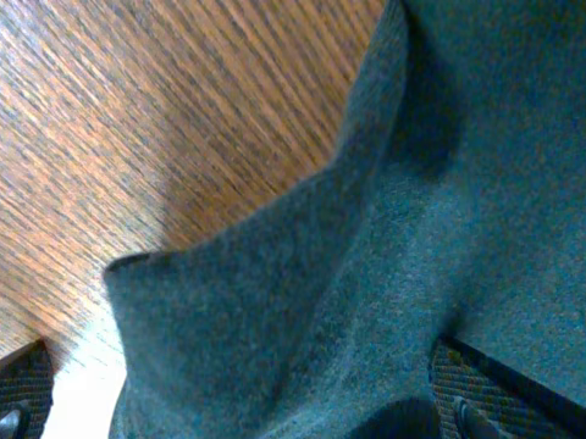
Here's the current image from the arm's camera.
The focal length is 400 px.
Prompt: What horizontal-and-vertical displacement aligns the gripper with the dark garment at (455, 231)?
Response: Right by 4.5 centimetres and up by 3.4 centimetres.

